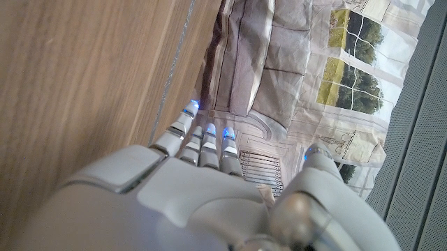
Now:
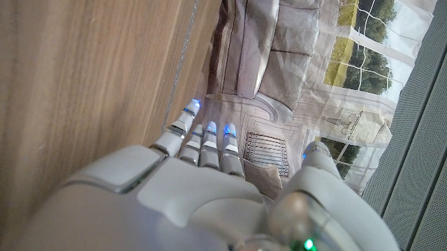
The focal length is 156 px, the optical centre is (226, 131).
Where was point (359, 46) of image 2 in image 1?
[350, 67]
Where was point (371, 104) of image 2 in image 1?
[363, 124]
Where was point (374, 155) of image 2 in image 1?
[369, 175]
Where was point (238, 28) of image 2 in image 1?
[231, 46]
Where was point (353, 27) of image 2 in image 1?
[343, 49]
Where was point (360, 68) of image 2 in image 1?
[352, 88]
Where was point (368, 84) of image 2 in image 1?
[360, 103]
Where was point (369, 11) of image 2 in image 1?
[357, 34]
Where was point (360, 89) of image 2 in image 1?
[352, 109]
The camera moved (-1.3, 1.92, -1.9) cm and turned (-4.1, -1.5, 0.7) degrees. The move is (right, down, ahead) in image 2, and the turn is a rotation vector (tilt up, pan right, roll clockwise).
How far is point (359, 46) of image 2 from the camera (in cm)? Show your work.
Match in image 1: (350, 67)
Lens distortion: small, but non-square pixels can throw off triangulation
Estimated depth ≈ 54.7 cm
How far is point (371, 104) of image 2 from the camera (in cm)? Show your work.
Match in image 1: (363, 124)
Lens distortion: small
Without the rotation = (363, 124) rotated by (4.1, 1.5, -0.7) degrees = (371, 111)
Disparity in y = 111 − 104 = 7 px, too small to triangulate
Estimated depth ≈ 55.8 cm
